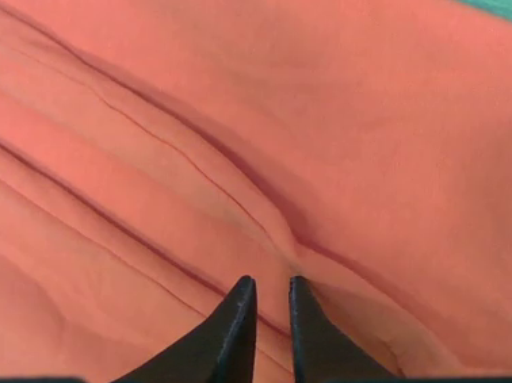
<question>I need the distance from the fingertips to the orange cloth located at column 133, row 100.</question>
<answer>7.6cm</answer>
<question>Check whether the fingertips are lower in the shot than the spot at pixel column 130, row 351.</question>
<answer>no</answer>
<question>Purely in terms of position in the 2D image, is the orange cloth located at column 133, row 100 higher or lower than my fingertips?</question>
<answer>higher</answer>
